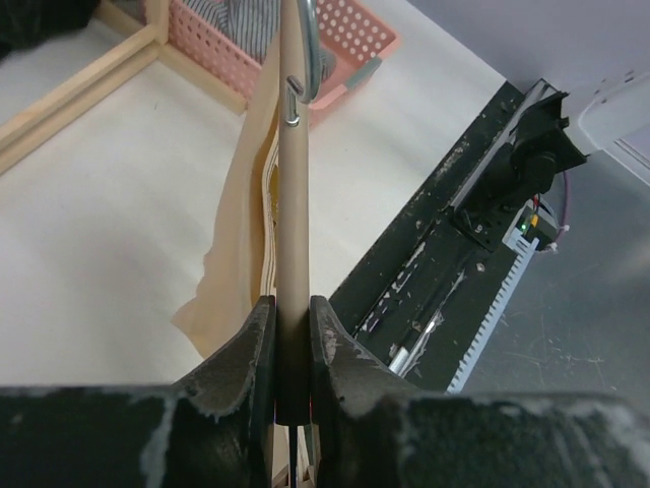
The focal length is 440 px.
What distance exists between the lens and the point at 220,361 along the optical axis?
91mm

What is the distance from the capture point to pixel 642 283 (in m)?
0.656

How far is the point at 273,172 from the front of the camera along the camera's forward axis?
0.160m

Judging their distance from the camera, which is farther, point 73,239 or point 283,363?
point 73,239

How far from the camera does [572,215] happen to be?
2.202 ft

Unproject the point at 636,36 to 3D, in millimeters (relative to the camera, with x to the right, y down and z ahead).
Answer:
(471, -315, 690)

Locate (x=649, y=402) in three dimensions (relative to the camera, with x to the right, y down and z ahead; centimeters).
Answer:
(40.4, 19.7, 56.7)

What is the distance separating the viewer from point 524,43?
781 mm

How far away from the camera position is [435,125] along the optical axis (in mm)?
666

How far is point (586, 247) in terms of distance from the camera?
0.651 metres

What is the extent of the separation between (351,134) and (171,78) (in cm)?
24.6

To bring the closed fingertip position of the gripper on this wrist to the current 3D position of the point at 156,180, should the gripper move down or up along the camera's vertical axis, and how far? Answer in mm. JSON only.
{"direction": "up", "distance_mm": 90}

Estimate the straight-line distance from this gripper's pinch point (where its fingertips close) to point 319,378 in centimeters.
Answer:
6.6

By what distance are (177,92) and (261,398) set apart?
0.525 m

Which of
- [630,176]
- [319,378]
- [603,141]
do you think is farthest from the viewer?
[630,176]

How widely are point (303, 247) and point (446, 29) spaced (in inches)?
33.11

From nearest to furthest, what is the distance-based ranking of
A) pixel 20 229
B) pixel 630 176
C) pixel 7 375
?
pixel 7 375
pixel 20 229
pixel 630 176

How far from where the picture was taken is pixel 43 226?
41.6 cm

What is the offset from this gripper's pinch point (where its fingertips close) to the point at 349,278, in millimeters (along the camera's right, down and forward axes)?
(39, 20, 360)

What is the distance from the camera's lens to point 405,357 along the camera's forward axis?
0.482m

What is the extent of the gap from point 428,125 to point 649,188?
413mm

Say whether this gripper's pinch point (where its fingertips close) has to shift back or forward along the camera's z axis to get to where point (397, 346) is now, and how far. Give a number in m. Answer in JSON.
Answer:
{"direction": "forward", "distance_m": 0.337}

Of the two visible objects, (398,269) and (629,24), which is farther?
(629,24)

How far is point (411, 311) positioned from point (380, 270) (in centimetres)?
5.9

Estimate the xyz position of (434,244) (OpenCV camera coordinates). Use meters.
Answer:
(0.137, 0.001, 0.564)

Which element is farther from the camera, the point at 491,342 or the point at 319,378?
the point at 491,342

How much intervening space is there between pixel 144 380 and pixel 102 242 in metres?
0.145
